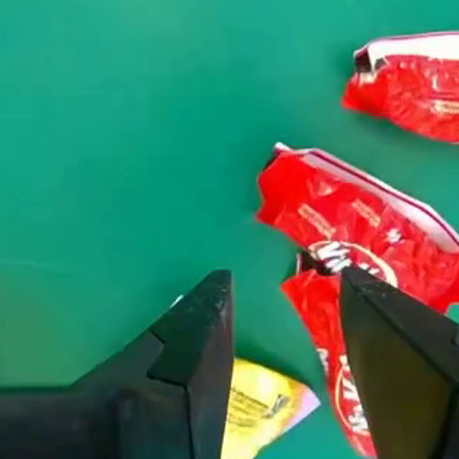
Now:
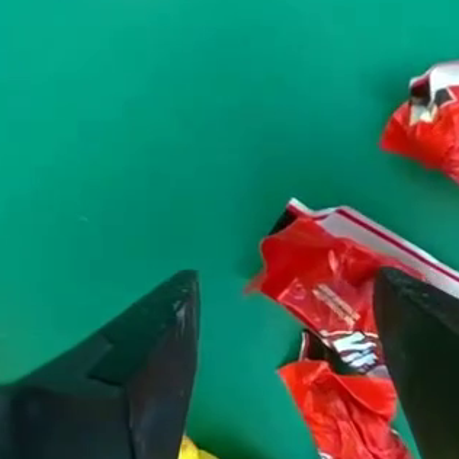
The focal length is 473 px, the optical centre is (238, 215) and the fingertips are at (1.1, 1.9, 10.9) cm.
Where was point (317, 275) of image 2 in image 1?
[300, 198]
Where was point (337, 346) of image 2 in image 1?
[321, 255]
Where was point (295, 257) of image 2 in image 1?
[283, 187]
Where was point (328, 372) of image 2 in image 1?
[317, 277]
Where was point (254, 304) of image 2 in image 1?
[258, 230]
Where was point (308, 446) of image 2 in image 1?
[309, 346]
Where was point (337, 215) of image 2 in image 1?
[311, 155]
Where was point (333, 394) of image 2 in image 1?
[322, 294]
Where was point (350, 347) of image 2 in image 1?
[330, 254]
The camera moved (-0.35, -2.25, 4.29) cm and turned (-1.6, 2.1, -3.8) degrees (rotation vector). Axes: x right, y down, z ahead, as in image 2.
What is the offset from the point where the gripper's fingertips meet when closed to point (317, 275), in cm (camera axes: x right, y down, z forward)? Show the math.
Same point in image 1: (300, 198)
Lens distortion: small
Without the rotation = (300, 198) rotated by (1.6, -2.1, 3.8) degrees = (284, 188)
Shift in y = 188 - 275 = -87 px
Pixels from centre = 188 - 215 = -27 px
Depth = (focal length * move down - pixels from centre * move ahead) / shift = (473 * (-2.25) - (-27) * 4.29) / (-87) = (-1064.25 - (-115.83)) / (-87) = -948.42 / (-87) = 10.9 cm
Right of the camera = (x - centre x) * depth / focal length = (317 - 238) * 10.9 / 473 = 1.8 cm
Down from the camera = (y - centre y) * depth / focal length = (275 - 215) * 10.9 / 473 = 1.4 cm
From the fingertips = (right, down, depth) - fingertips = (1.8, 1.4, 10.9) - (1.1, 1.9, 10.9) = (0.7, -0.5, 0.0) cm
Would the fingertips close on that exact spot? yes
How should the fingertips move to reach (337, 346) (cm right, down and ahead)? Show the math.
Same point in image 1: (321, 255)
Lens distortion: small
Without the rotation = (321, 255) rotated by (1.6, -2.1, 3.8) degrees = (301, 246)
Shift in y = 246 - 346 = -100 px
Pixels from centre = 246 - 215 = 31 px
Depth = (focal length * move down - pixels from centre * move ahead) / shift = (473 * (-2.25) - 31 * 4.29) / (-100) = (-1064.25 - 132.99) / (-100) = -1197.24 / (-100) = 12.0 cm
Right of the camera = (x - centre x) * depth / focal length = (337 - 238) * 12.0 / 473 = 2.5 cm
Down from the camera = (y - centre y) * depth / focal length = (346 - 215) * 12.0 / 473 = 3.3 cm
From the fingertips = (right, down, depth) - fingertips = (2.5, 3.3, 12.0) - (1.1, 1.9, 10.9) = (1.4, 1.4, 1.1) cm
Would the fingertips close on that exact spot? maybe
